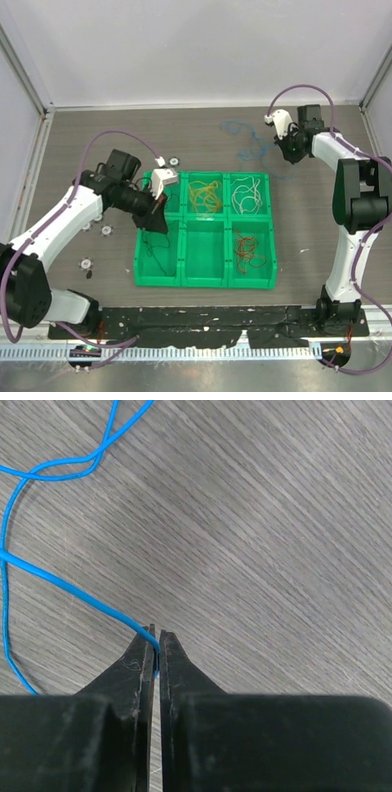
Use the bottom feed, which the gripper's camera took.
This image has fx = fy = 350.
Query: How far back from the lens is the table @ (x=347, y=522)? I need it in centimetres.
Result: About 18.6 centimetres.
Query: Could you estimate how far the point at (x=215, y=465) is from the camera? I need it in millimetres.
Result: About 159 millimetres from the camera.
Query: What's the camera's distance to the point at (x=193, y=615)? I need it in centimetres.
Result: Roughly 17.7 centimetres.
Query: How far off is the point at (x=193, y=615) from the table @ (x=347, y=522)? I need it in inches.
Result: approx 3.6 inches
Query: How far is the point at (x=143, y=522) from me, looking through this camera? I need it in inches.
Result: 6.2 inches or so.
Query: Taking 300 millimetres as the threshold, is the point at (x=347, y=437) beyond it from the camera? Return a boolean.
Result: False
